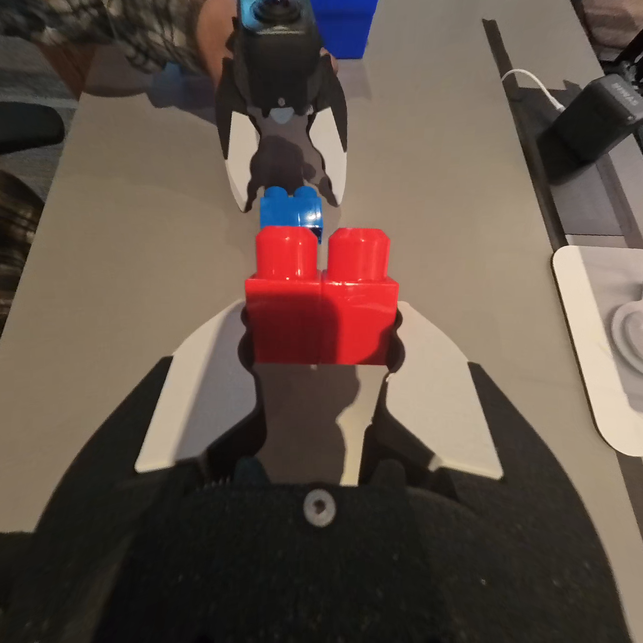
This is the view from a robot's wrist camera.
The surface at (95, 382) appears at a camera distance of 24.6 cm.
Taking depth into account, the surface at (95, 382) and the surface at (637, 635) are 50.1 cm apart.
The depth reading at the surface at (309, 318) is 11.4 cm.
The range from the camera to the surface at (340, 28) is 35.8 cm.
